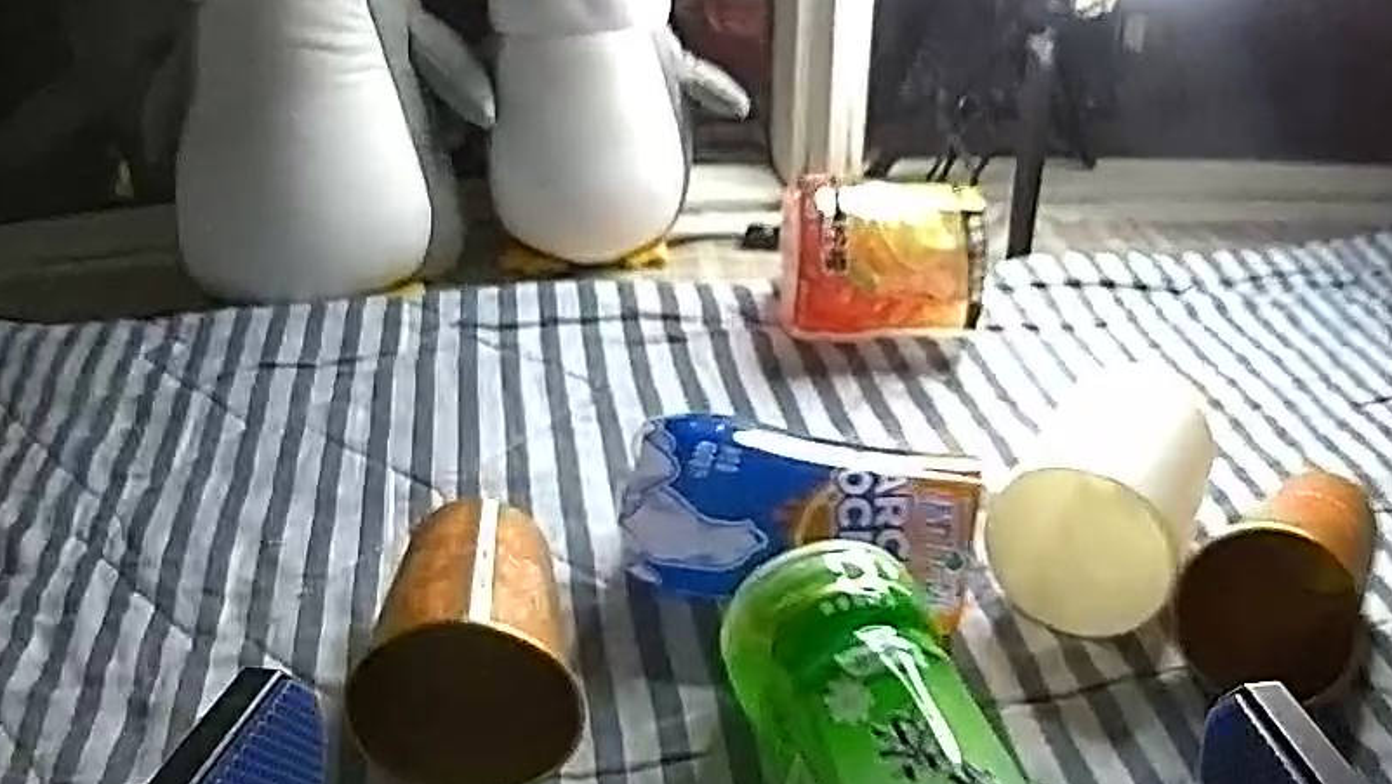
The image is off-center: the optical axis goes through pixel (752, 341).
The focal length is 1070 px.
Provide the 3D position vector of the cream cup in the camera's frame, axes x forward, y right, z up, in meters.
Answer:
(0.348, 0.113, -0.056)
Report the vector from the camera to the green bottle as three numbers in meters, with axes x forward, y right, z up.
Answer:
(0.258, 0.031, -0.099)
